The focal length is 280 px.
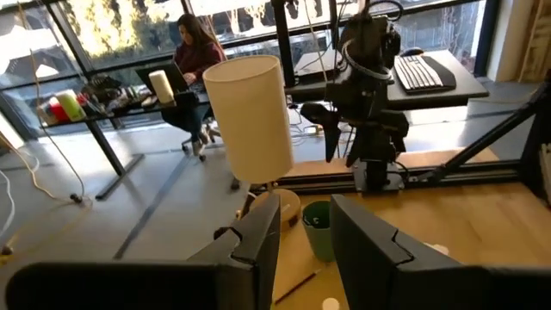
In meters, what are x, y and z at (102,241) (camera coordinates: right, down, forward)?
(-1.325, 0.633, 2.088)

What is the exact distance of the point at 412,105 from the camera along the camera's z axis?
1.080 metres

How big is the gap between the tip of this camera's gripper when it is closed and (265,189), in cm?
74.1

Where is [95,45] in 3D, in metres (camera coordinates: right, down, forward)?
(-2.239, -1.377, 3.374)

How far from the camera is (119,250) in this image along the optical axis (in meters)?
1.979

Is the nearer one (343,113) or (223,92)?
(343,113)

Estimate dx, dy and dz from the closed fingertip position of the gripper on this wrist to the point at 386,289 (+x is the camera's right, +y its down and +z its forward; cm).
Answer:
(1.4, 1.0, -4.9)

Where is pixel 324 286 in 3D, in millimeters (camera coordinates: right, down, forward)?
(95, 265, 572)

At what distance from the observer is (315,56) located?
4.745 feet

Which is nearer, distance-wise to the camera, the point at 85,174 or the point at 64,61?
the point at 85,174

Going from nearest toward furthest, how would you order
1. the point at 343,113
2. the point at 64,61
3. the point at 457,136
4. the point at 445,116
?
the point at 343,113
the point at 457,136
the point at 445,116
the point at 64,61

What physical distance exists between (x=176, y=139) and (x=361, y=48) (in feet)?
10.722

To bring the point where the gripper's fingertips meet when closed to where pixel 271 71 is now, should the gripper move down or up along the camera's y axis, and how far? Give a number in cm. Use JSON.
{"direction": "up", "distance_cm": 17.7}

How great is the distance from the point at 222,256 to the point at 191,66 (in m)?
2.733

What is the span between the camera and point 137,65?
3447 millimetres

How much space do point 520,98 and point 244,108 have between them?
3.288 m

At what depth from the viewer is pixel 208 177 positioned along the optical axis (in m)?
2.558

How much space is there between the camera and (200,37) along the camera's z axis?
2.531 m

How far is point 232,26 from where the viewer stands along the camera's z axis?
319.2 centimetres

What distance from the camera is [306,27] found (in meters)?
3.107

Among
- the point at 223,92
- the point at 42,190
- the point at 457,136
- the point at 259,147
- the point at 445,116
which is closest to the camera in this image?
the point at 223,92

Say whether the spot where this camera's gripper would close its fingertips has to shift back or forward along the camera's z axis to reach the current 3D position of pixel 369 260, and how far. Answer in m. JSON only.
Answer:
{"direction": "back", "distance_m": 0.041}

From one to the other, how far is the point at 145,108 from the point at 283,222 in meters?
1.725

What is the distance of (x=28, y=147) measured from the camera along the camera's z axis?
3.972m

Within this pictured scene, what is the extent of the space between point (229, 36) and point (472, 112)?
270.9 centimetres

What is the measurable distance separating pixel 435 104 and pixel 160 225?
6.515ft

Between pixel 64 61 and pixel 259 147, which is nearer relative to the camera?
pixel 259 147
